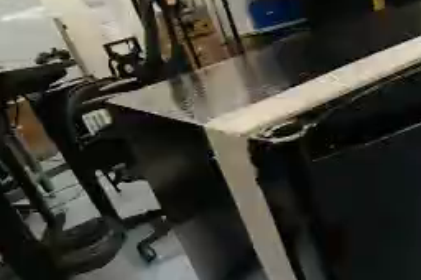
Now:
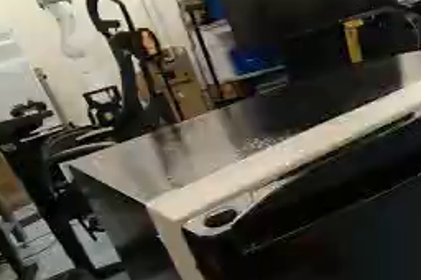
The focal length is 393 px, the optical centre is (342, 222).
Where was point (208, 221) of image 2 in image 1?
[273, 133]
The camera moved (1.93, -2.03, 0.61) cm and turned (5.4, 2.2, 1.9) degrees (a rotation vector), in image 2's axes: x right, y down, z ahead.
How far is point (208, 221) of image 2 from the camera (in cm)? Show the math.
In image 1: (273, 133)
Lens distortion: small
Without the rotation = (273, 133) rotated by (-5.4, -2.2, -1.9) degrees = (256, 173)
Parallax in x = 256 - 208 = 48 px
Pixels from centre = 256 - 342 = -86 px
Depth = (focal length · move right - pixels from centre · move ahead) / parallax = (393 · 1.93 - (-86) · 0.61) / 48 = (758.49 - (-52.46)) / 48 = 810.95 / 48 = 16.9 cm
